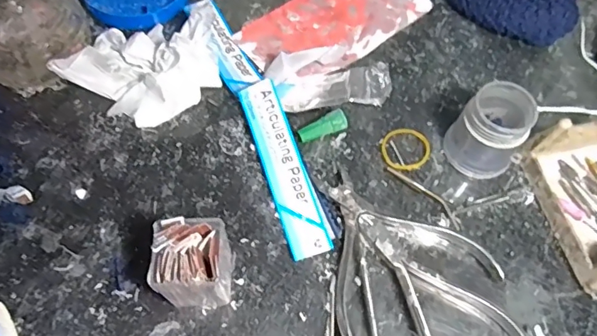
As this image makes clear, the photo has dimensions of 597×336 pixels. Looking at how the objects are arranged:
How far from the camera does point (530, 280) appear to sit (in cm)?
29.4

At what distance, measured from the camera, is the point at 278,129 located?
1.058ft

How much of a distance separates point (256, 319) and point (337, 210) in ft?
0.266

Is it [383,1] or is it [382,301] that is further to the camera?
[383,1]

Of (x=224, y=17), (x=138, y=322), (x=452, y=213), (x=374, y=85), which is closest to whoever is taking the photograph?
(x=138, y=322)

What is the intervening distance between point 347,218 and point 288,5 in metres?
0.182

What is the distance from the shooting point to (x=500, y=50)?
14.81 inches

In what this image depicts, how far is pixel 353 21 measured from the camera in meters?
0.380

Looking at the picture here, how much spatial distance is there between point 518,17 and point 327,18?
0.459ft

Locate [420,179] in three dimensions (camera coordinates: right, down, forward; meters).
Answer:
(0.079, 0.008, 0.320)

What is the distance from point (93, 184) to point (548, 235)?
0.285 m

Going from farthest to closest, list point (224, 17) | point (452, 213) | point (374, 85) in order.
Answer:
point (224, 17) > point (374, 85) > point (452, 213)

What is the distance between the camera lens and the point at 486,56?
1.217ft

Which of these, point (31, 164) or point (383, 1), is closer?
point (31, 164)

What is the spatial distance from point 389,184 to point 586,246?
0.122 metres

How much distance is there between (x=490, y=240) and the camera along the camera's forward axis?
11.99 inches

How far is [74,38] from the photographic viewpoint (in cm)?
33.4

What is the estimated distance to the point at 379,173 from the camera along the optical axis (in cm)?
32.2

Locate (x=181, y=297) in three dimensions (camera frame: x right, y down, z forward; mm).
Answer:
(-63, 70, 268)

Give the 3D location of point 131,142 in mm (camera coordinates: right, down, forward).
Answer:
(-109, -17, 323)

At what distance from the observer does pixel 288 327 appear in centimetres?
27.5

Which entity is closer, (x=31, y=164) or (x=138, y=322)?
(x=138, y=322)

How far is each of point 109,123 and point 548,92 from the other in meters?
0.311
